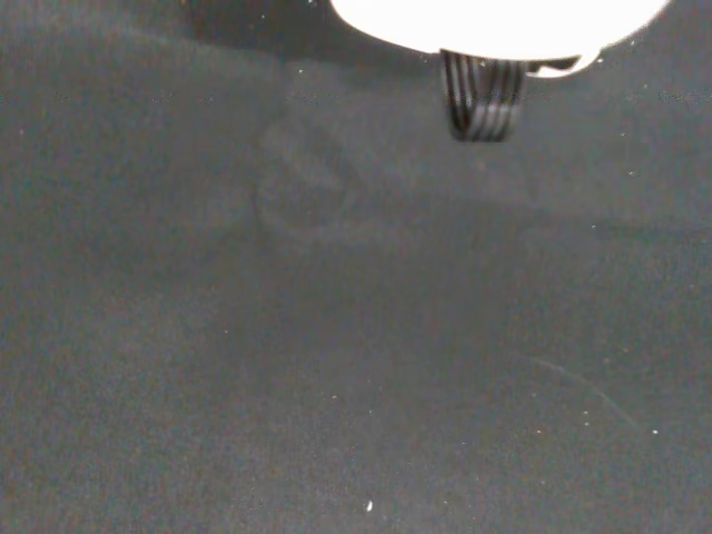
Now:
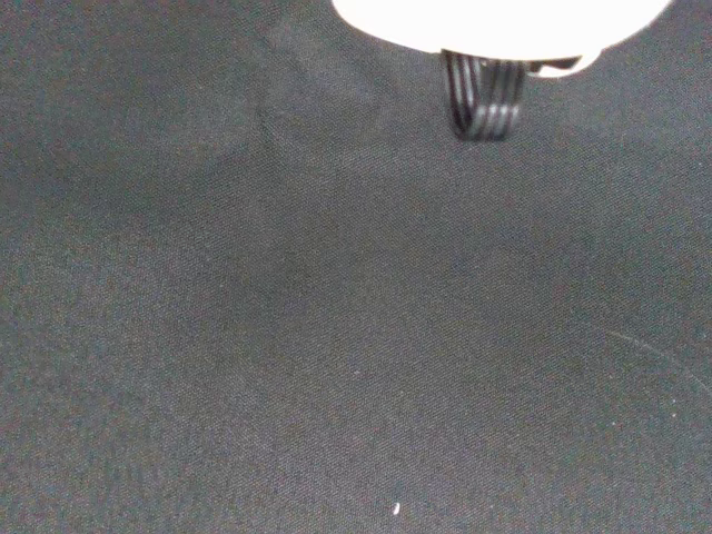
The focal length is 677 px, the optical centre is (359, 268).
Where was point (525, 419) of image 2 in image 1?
[469, 431]
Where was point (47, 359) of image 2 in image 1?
[90, 395]
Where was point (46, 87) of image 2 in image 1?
[89, 184]
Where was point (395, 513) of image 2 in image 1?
[368, 510]
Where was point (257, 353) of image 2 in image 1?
[255, 384]
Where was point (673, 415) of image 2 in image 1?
[586, 424]
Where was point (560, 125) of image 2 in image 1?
[484, 200]
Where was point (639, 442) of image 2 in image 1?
[560, 446]
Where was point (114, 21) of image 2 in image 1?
[141, 134]
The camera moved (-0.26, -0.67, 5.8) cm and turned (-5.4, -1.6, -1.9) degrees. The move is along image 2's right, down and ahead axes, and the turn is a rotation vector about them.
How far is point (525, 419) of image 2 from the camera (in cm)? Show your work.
Match in image 1: (469, 431)
Lens distortion: small
With the camera's turn undone = (469, 431) rotated by (5.4, 1.6, 1.9) degrees = (482, 369)
Shift in y = 369 − 419 = -50 px
Pixels from centre = 369 − 268 = 101 px
Depth = (focal length × move down − pixels from centre × move ahead) / shift = (677 × (-0.67) − 101 × 5.8) / (-50) = (-453.59 − 585.8) / (-50) = -1039.39 / (-50) = 20.8 cm
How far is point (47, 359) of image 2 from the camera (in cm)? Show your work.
Match in image 1: (90, 395)
Lens distortion: small
With the camera's turn undone = (90, 395) rotated by (5.4, 1.6, 1.9) degrees = (112, 321)
Shift in x = 112 − 47 = 65 px
Pixels from centre = 112 − 359 = -247 px
Depth = (focal length × move right − pixels from centre × move ahead) / shift = (677 × (-0.26) − (-247) × 5.8) / 65 = (-176.02 − (-1432.6)) / 65 = 1256.58 / 65 = 19.3 cm
